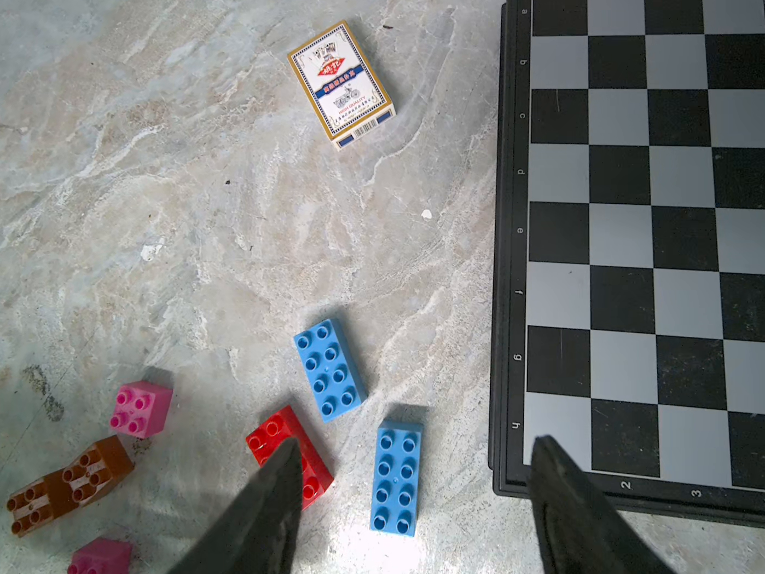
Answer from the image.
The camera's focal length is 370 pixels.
Is less or more of the chessboard @ 653,229 found on the photo's left half than on its right half?
[A] less
[B] more
Answer:
A
The chessboard @ 653,229 would vanish from the frame earliest under a pan in which direction, left or right?
[A] left
[B] right
Answer:
A
